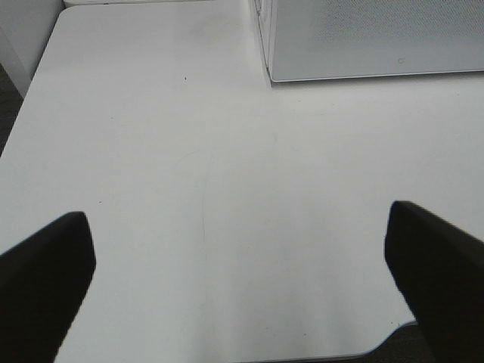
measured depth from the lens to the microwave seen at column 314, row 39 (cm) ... 47.5
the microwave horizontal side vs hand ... right
